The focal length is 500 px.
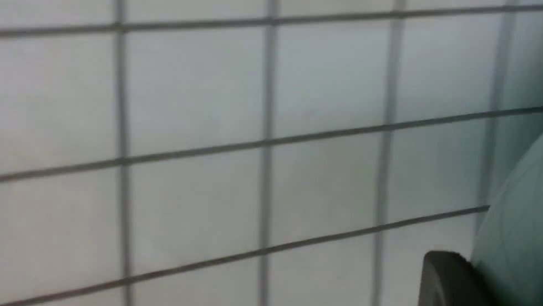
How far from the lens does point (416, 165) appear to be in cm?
18.8

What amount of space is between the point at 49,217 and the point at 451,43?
14.6cm

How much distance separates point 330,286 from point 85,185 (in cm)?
9.5

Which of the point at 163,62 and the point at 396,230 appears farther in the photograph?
the point at 396,230

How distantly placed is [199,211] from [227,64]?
0.05 m

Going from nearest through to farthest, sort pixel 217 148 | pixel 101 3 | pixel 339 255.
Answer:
pixel 101 3
pixel 217 148
pixel 339 255

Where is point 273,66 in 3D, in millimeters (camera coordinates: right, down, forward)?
(1, -28, 162)

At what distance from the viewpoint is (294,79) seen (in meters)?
0.17

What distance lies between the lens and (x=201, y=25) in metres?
0.15

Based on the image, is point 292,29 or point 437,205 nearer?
point 292,29

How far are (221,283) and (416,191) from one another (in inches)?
3.20

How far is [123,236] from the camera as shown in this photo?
0.16 m

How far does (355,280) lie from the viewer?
192 millimetres

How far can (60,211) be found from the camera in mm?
153

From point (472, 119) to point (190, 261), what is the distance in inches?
4.62

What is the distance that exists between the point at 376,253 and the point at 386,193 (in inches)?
0.96

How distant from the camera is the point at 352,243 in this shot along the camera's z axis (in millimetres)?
188

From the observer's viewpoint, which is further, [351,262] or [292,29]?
[351,262]

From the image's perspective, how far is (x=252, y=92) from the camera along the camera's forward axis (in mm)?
162

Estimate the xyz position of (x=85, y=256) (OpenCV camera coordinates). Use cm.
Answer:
(-5.8, 3.2, 15.8)

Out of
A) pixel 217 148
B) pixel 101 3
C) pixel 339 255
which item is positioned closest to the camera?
pixel 101 3

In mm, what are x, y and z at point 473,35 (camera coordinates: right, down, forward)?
(74, -43, 181)

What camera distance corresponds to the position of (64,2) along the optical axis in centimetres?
13.9
